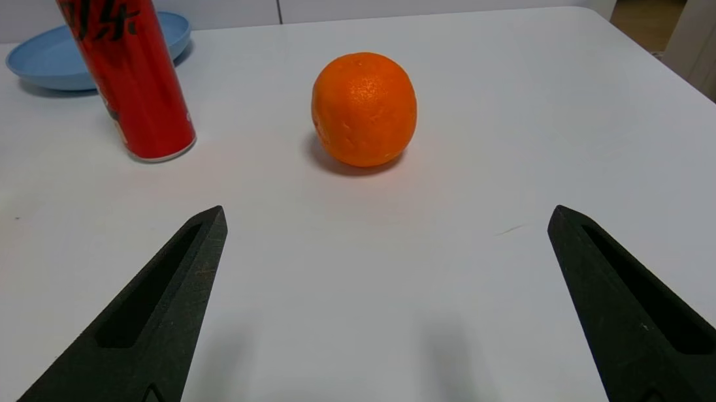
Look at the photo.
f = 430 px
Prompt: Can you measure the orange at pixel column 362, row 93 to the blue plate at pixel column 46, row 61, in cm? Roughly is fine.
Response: 46 centimetres

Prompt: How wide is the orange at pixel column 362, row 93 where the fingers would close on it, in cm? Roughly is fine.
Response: 7 centimetres

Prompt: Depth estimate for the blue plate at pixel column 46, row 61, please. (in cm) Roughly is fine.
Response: 51 centimetres

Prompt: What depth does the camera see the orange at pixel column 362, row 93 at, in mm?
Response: 265 millimetres

